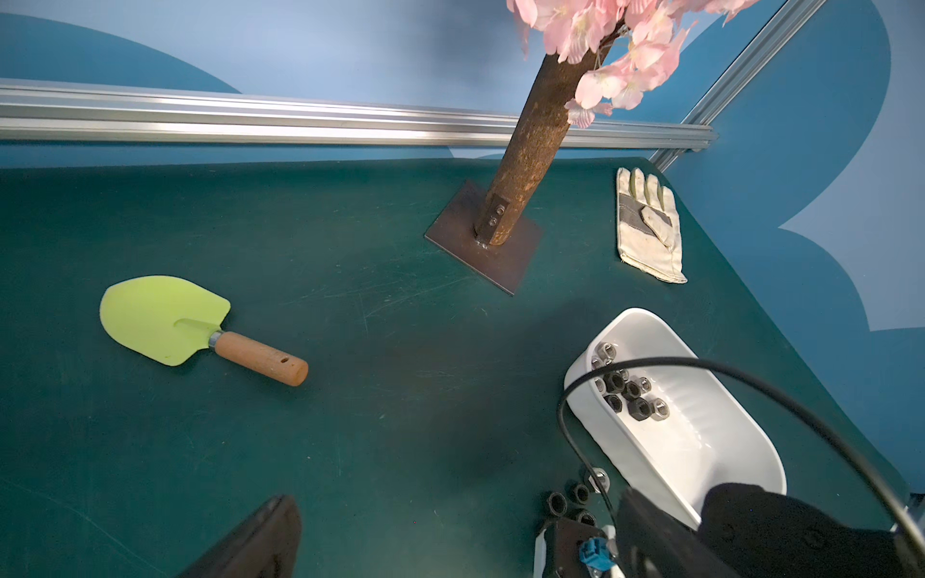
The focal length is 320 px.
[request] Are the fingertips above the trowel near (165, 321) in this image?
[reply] No.
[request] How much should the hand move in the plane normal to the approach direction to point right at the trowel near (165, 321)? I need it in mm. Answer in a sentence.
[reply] The alignment correction needed for the trowel near (165, 321) in the tool frame is 258 mm to the left and 48 mm down.
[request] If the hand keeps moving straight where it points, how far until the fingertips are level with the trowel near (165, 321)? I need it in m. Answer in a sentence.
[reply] The forward distance from the fingertips along the approach axis to the trowel near (165, 321) is 0.191 m.
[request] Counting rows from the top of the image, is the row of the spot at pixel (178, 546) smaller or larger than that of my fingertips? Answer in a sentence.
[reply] The row number is larger for the spot at pixel (178, 546).
